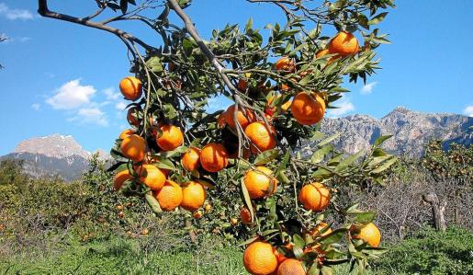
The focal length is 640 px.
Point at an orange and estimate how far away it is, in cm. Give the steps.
Pixel: (343, 44)
Opposite edges: (328, 45), (357, 43)
Size in pixels = sqrt((357 - 328)^2 + (45 - 43)^2) = 29 px
Physical size: about 6.7 cm
Distance = focal length * physical size / size in pixels = 640 * 6.7 / 29 = 147.9 cm
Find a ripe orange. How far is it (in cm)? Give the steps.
Pixel: (308, 108)
Opposite edges: (291, 107), (324, 108)
Size in pixels = sqrt((324 - 291)^2 + (108 - 107)^2) = 33 px
Physical size: about 7.3 cm
Distance = focal length * physical size / size in pixels = 640 * 7.3 / 33 = 141.6 cm
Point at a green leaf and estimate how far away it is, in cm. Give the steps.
Pixel: (247, 199)
Opposite edges: (241, 178), (253, 220)
Size in pixels = sqrt((253 - 241)^2 + (220 - 178)^2) = 44 px
Physical size: about 9.4 cm
Distance = focal length * physical size / size in pixels = 640 * 9.4 / 44 = 136.7 cm
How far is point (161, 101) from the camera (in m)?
1.48
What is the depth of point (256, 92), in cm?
148.1
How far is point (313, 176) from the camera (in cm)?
141.0
